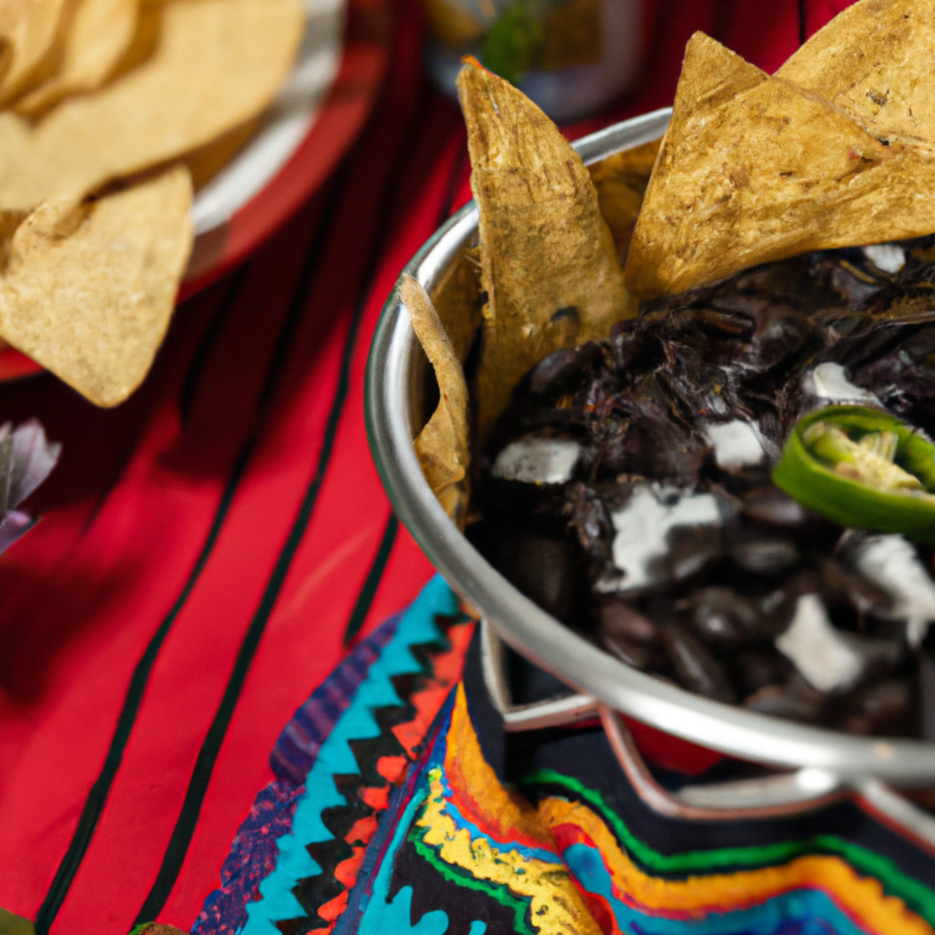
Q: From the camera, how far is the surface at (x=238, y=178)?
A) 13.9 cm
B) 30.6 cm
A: B)
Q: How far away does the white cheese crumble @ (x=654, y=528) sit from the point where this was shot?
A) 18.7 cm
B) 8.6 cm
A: A)
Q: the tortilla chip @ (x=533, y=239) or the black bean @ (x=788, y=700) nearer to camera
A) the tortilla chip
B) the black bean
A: B)
